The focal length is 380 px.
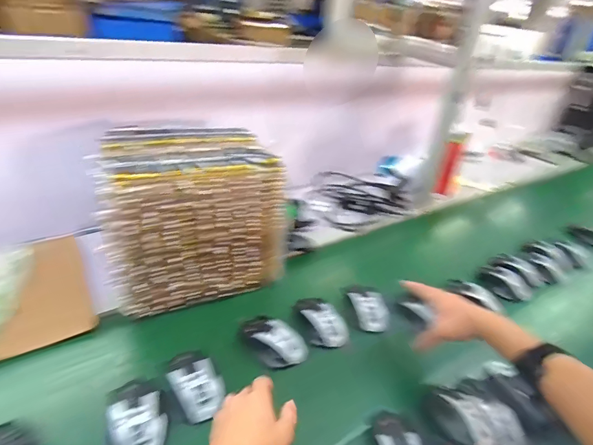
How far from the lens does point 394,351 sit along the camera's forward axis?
0.690 meters

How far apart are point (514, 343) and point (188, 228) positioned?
0.511m

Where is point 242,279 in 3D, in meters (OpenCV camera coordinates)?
(-0.106, 0.112, 0.743)

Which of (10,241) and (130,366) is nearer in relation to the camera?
(130,366)

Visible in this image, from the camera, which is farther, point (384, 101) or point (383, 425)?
point (384, 101)

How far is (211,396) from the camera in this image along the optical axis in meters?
0.542

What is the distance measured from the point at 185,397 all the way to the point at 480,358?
0.467 m

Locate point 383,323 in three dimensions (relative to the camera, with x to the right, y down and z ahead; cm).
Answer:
(16.5, 19.0, 70.3)

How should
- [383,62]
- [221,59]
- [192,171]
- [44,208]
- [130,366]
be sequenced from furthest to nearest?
1. [383,62]
2. [44,208]
3. [221,59]
4. [130,366]
5. [192,171]

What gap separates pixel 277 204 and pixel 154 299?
27.5 centimetres

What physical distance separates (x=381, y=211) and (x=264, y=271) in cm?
47.9

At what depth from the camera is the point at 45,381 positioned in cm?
59.6

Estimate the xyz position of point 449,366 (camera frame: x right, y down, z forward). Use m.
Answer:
(0.267, 0.251, 0.648)

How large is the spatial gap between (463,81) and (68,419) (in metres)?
1.177

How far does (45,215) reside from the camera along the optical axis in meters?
1.056

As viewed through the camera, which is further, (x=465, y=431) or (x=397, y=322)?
(x=397, y=322)

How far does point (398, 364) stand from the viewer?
69.1 centimetres

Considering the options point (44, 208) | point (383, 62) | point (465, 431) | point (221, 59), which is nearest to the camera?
point (465, 431)

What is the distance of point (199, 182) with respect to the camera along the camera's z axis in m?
0.609

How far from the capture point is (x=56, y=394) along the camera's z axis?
0.599 metres

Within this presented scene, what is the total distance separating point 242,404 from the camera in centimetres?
42.6

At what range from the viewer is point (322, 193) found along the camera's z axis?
3.863 ft

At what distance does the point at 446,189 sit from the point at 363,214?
462mm
